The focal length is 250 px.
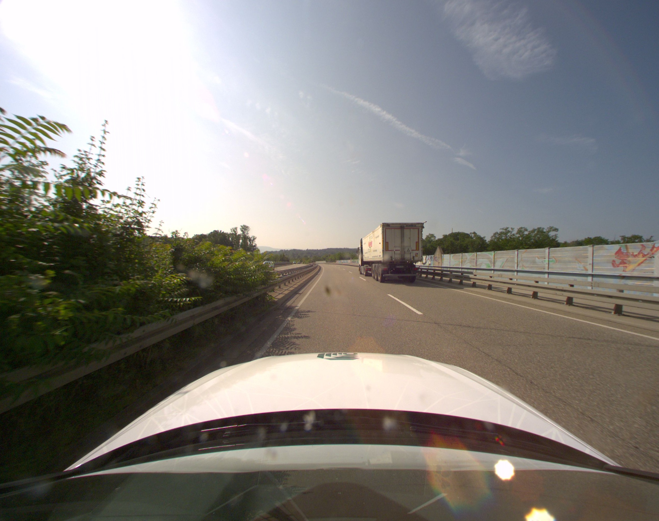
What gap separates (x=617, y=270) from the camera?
9.00m

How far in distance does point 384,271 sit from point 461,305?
7.12m

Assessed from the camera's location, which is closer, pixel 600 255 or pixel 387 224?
pixel 600 255

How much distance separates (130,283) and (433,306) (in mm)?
7800

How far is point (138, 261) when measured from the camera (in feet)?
10.5

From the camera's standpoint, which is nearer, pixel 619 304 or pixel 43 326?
pixel 43 326

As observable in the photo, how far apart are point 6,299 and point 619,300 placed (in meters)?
10.3

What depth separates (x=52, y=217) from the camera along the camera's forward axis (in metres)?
2.09

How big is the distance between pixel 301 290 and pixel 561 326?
9.83 m

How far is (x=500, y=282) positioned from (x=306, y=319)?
359 inches

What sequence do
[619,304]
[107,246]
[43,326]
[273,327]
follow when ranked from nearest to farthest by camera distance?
[43,326], [107,246], [273,327], [619,304]

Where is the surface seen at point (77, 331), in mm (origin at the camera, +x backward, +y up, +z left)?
(-2143, -624, 2230)

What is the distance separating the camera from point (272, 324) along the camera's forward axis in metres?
6.03

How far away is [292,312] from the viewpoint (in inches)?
293

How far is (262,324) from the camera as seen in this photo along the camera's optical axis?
5992mm

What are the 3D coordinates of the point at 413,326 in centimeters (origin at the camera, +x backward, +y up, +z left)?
(-571, -153, -184)

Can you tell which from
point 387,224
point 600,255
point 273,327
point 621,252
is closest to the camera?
point 273,327

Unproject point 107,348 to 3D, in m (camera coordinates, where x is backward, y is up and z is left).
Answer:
(-2.22, -0.79, 2.04)

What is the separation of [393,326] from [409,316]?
1.00 m

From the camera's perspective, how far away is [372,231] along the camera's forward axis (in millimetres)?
18902

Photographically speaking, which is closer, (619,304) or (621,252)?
(619,304)

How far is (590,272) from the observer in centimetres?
982

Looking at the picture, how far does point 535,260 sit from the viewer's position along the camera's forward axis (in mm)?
12749
